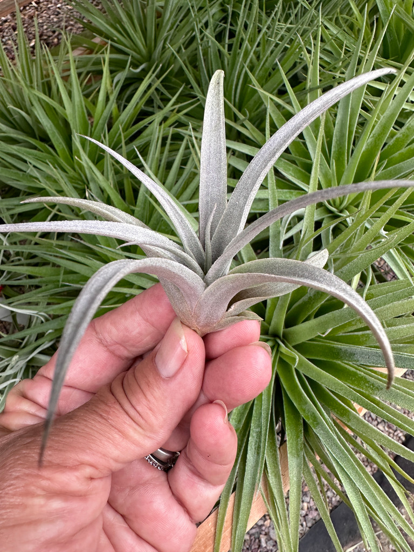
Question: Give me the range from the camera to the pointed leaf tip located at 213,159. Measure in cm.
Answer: 18.8

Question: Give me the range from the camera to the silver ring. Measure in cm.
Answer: 24.8

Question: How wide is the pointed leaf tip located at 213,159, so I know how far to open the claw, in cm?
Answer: 0.8

